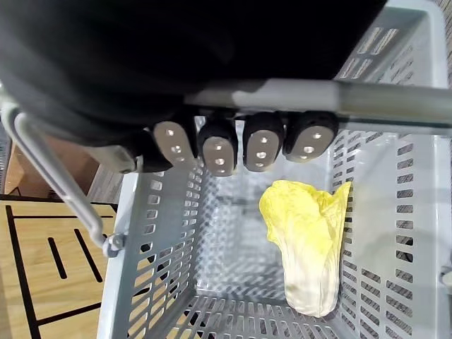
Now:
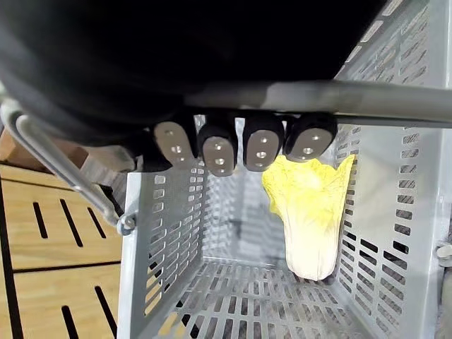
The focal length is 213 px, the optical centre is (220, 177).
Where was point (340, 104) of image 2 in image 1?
on the gripper
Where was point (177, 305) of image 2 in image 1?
out of view
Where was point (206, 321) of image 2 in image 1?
out of view
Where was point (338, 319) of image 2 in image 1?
out of view
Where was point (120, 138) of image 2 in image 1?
on the gripper
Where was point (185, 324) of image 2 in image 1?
out of view
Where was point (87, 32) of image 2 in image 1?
on the gripper
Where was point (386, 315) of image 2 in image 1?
out of view
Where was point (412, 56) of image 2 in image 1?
out of view
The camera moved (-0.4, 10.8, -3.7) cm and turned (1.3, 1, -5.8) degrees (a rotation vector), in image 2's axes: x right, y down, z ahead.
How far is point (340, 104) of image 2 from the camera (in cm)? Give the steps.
Match in image 1: it moves with the camera, so can't triangulate
Depth ≈ 6.3 cm
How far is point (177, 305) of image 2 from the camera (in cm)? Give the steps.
Match in image 1: out of view, so can't triangulate
Depth ≈ 24.0 cm
